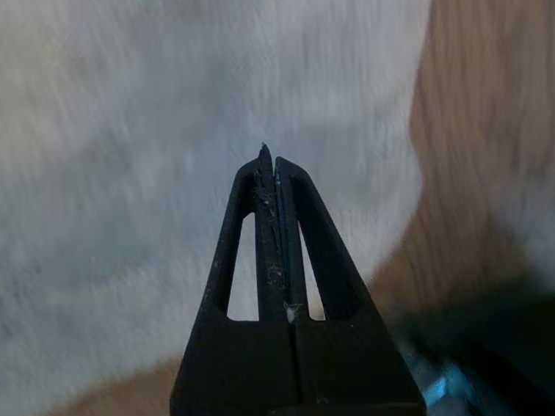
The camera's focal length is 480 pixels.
1. What is the depth value of the rug seen at (x=16, y=149)?
A: 11.7 cm B: 20.8 cm
B
2. What distance separates the surface at (x=193, y=89) from the camera?
A: 94.4 cm B: 47.0 cm C: 23.5 cm
C
3. In this picture, how far from the camera is the surface at (x=204, y=110)?
A: 78.4 cm B: 140.7 cm C: 24.4 cm D: 43.7 cm
C
4. I want to know how far the surface at (x=104, y=295) is from the camera.
A: 13.6 cm B: 111.9 cm C: 55.4 cm D: 27.4 cm
D
5. Check whether the distance from the camera to the surface at (x=81, y=144) exceeds 10 cm.
A: Yes B: No
A
6. What's the straight distance from the rug seen at (x=16, y=149) over to the surface at (x=204, y=110)?
A: 9.2 cm B: 4.4 cm
A
7. Is distance camera to the surface at (x=276, y=66) smaller than 10 cm?
A: Yes B: No
B
